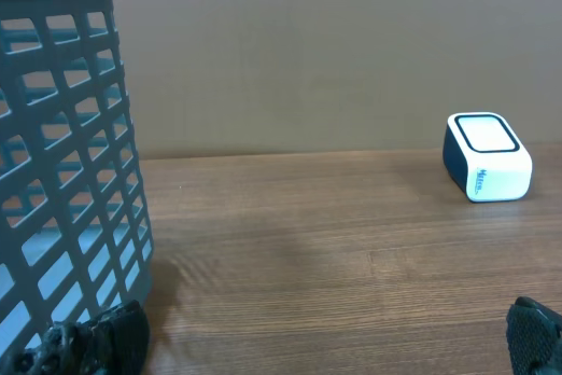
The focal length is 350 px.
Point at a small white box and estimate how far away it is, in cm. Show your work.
Position in the image: (487, 161)
Edges: (443, 156), (530, 156)
Size in pixels = 530 - 443 = 87 px
Real size ~ 12.0 cm
Depth = focal length * real size / size in pixels = 350 * 12.0 / 87 = 48.3 cm
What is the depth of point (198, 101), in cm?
57.9
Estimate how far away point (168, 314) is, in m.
0.31
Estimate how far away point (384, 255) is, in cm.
38.1
